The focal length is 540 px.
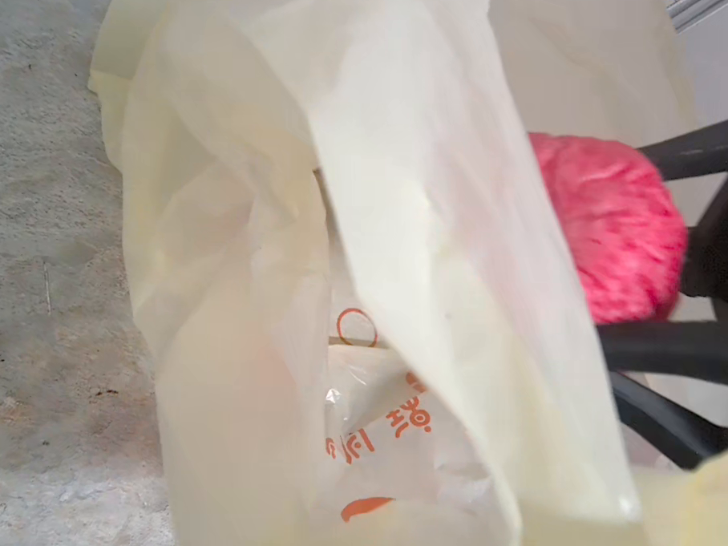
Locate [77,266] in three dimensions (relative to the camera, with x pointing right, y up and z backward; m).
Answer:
(-0.140, 0.002, -0.272)

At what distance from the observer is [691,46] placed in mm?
870

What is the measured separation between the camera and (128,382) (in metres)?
0.272

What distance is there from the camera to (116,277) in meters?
0.281

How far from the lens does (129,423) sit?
0.878 ft

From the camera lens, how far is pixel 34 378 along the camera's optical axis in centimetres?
24.9

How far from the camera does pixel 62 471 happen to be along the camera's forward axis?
0.246 meters

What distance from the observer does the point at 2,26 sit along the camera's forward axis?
0.281 meters

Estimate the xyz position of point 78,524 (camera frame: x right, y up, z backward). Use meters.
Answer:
(-0.128, -0.106, -0.244)

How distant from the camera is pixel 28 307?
0.839ft

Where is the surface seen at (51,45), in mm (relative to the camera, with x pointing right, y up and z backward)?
(-161, 110, -293)

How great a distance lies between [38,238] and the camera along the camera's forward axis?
0.266 meters
